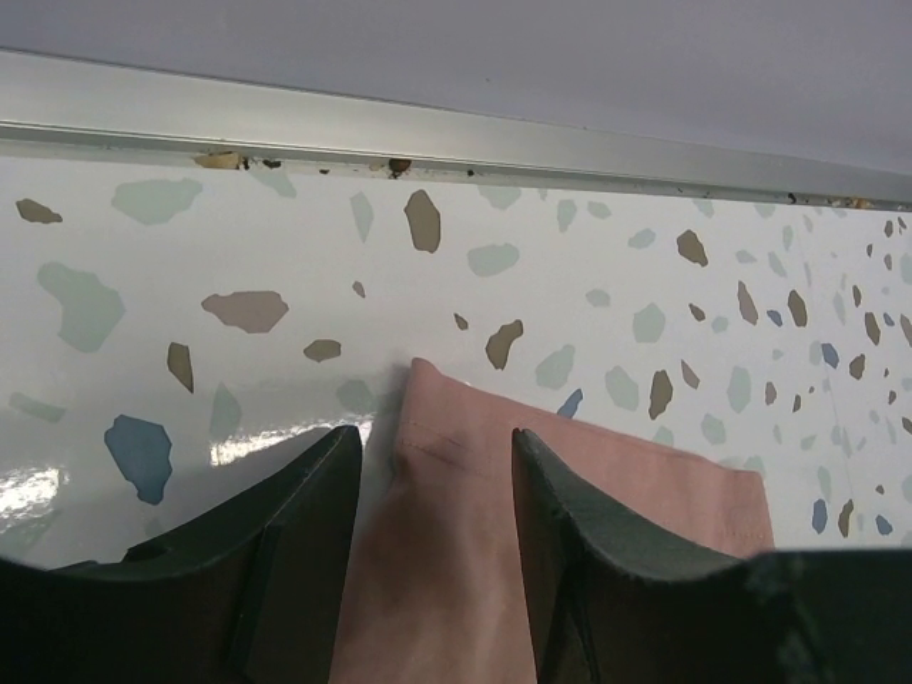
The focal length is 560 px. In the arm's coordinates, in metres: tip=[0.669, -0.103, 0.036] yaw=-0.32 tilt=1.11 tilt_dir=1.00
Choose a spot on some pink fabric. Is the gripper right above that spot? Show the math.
Pink fabric: at (432, 602)
Going straight down, the gripper lands at: (414, 440)
Gap right in the picture ≈ 0.008 m
Gap up in the picture ≈ -0.045 m
Picture right, in the arm's axes = (cos(yaw), sin(yaw)) = (cos(-0.32), sin(-0.32)) = (0.949, -0.315)
Picture up, in the arm's axes = (-sin(yaw), cos(yaw)) = (0.315, 0.949)
Move = gap right × picture right + gap up × picture up = 0.008 × (0.949, -0.315) + (-0.045) × (0.315, 0.949) = (-0.007, -0.045) m
New position = tip + move = (0.669, -0.103) + (-0.007, -0.045) = (0.662, -0.148) m
Distance to move = √((-0.007)² + (-0.045)²) = 0.046 m
Lined up (within 0.02 m)? 0.046 ≥ 0.02, so no
